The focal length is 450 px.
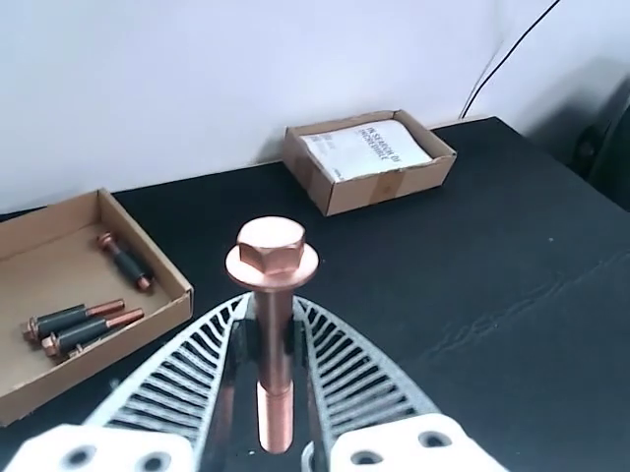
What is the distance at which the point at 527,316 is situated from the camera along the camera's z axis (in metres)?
0.476

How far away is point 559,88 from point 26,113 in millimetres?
868

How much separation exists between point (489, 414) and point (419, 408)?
35.6 cm

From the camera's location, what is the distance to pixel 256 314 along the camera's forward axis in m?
0.113

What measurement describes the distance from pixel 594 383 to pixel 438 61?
0.432 metres

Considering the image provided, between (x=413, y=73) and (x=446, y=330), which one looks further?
(x=413, y=73)

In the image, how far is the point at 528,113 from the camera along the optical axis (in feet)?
2.785

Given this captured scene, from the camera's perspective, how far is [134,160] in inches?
18.82

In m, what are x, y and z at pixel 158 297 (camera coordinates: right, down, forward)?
(-0.128, 0.059, 0.390)

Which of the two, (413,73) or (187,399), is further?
(413,73)

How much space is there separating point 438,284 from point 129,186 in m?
0.354

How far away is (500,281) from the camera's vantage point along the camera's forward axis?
50.5 cm

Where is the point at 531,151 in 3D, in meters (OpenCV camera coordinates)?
(0.367, -0.127, 0.734)

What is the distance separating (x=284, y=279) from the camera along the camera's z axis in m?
0.104

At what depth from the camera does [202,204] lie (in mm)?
487

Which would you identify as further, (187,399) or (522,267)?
(522,267)

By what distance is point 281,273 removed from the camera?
0.343 feet

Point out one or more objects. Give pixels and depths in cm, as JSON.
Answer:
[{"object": "copper-coloured hex-flange bolt", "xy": [273, 344], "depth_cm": 11.6}]
